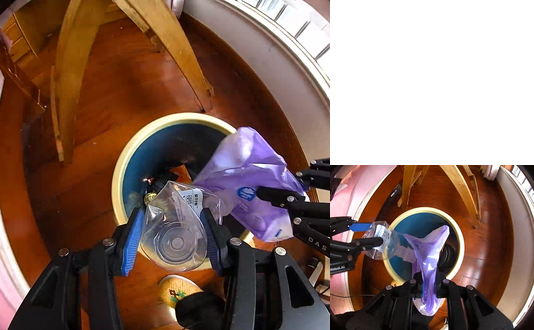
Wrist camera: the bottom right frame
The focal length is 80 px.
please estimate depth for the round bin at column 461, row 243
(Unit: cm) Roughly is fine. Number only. 20
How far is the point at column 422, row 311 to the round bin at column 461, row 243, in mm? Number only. 183
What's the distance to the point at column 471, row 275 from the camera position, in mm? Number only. 403
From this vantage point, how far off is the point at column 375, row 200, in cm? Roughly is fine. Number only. 30
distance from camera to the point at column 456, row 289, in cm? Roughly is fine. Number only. 6
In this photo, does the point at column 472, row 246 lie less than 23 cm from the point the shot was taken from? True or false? false
